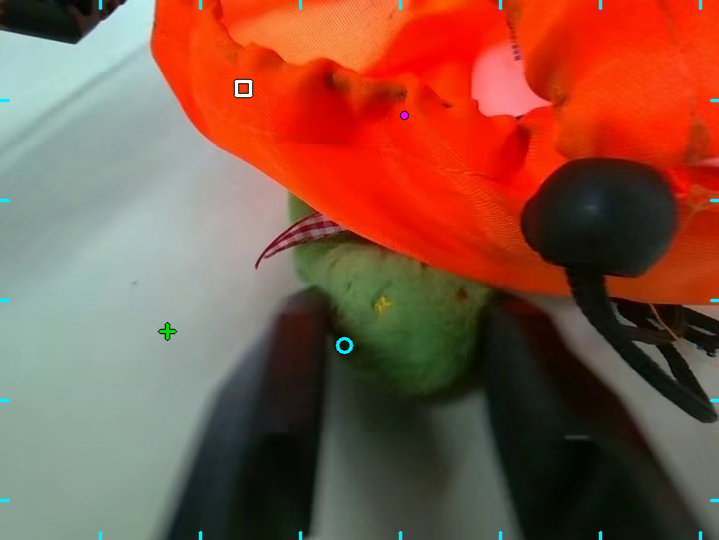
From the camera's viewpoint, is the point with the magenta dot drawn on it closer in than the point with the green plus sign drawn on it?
Yes.
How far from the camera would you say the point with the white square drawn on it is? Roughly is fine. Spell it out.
Eight centimetres.
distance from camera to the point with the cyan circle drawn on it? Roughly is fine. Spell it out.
Nine centimetres.
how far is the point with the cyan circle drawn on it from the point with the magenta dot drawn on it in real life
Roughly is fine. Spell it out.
Four centimetres.
